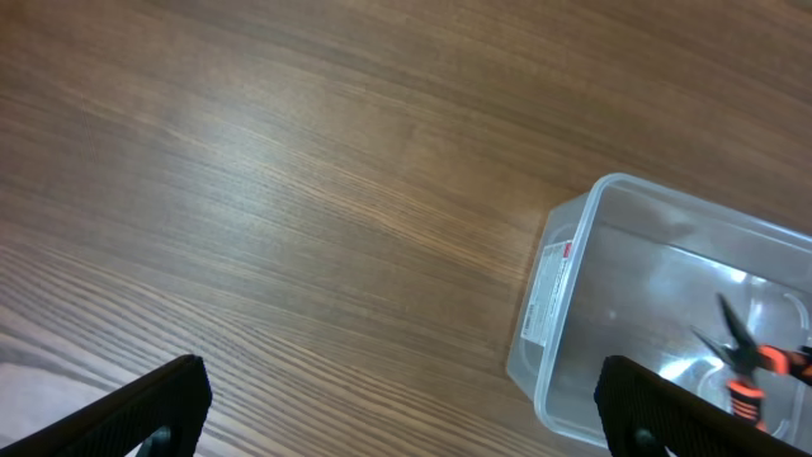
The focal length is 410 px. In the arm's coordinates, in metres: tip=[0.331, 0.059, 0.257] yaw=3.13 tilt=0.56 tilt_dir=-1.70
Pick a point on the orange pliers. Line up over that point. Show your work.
Orange pliers: at (745, 357)
Spot straight below the gripper: (382, 298)
Offset right in the picture ≈ 0.320 m
Offset up in the picture ≈ -0.049 m
Picture right, in the arm's axes = (cos(yaw), sin(yaw)) = (cos(3.13), sin(3.13)) = (-1.000, 0.012)
Picture up, in the arm's axes = (-sin(yaw), cos(yaw)) = (-0.012, -1.000)
Move = offset right * picture right + offset up * picture up = 0.320 * (-1.000, 0.012) + (-0.049) * (-0.012, -1.000) = (-0.319, 0.053) m
New position = tip + move = (0.331, 0.059) + (-0.319, 0.053) = (0.012, 0.112) m
Length of the move = sqrt((-0.319)^2 + 0.053^2) = 0.323 m
Lined up to begin with (within 0.02 m)? 0.323 >= 0.02, so no
